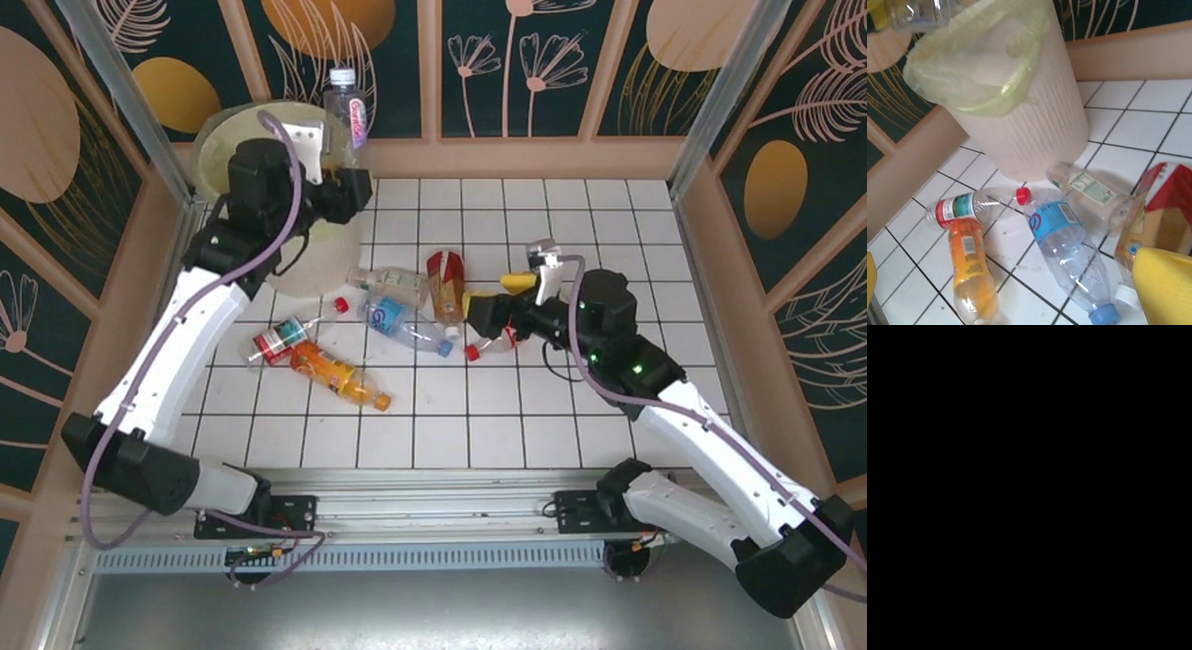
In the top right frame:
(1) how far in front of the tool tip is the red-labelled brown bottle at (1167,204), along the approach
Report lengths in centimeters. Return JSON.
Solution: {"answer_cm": 18.9}
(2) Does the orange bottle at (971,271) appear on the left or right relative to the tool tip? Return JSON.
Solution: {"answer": "left"}
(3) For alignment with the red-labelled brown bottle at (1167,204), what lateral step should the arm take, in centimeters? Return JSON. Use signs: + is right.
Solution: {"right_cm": 19.5}
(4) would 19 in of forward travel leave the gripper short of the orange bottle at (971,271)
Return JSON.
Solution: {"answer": false}
